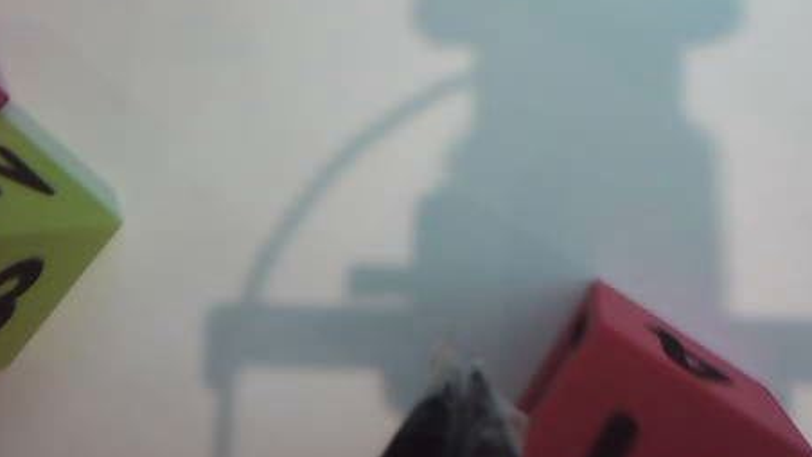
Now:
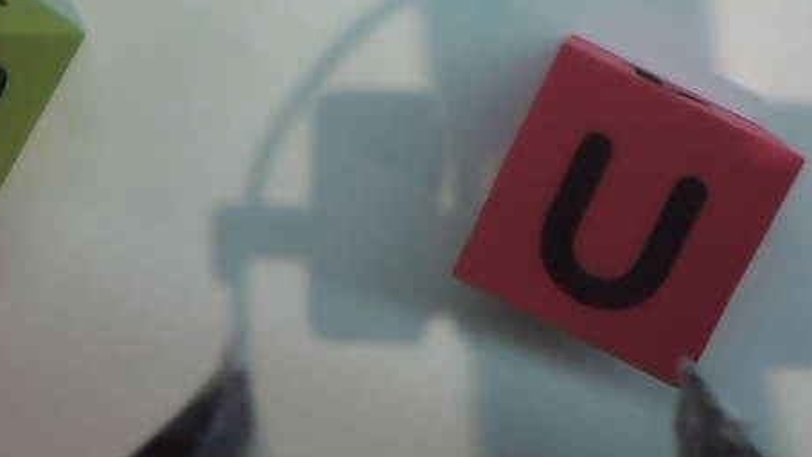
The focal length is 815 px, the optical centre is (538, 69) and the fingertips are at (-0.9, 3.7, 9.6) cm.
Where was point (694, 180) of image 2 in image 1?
out of view
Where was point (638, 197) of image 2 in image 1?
out of view
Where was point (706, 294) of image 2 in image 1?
out of view
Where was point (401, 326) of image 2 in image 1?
out of view
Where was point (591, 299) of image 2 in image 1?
out of view
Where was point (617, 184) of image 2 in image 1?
out of view
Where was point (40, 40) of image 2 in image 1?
[79, 232]
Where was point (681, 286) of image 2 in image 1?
out of view
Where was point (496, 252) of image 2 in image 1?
out of view
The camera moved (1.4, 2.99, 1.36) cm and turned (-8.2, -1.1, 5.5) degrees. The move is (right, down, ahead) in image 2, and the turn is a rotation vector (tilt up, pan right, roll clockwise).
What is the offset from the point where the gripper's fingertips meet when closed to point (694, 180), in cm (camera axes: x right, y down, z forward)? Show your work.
Match in image 1: out of view, so can't triangulate
Estimated depth ~ 15.5 cm
Right of the camera = (x - centre x) * depth / focal length = (694 - 538) * 15.5 / 815 = 3.0 cm
Down from the camera = (y - centre y) * depth / focal length = (180 - 69) * 15.5 / 815 = 2.1 cm
Offset = (right, down, depth) - fingertips = (3.0, 2.1, 15.5) - (-0.9, 3.7, 9.6) = (3.9, -1.6, 5.9) cm
Would closing now pinch that exact spot? no
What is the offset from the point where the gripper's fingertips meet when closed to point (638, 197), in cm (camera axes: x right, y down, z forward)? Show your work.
Match in image 1: out of view, so can't triangulate
Estimated depth ~ 15.6 cm
Right of the camera = (x - centre x) * depth / focal length = (638 - 538) * 15.6 / 815 = 1.9 cm
Down from the camera = (y - centre y) * depth / focal length = (197 - 69) * 15.6 / 815 = 2.5 cm
Offset = (right, down, depth) - fingertips = (1.9, 2.5, 15.6) - (-0.9, 3.7, 9.6) = (2.8, -1.2, 6.0) cm
Would closing now pinch that exact spot? no
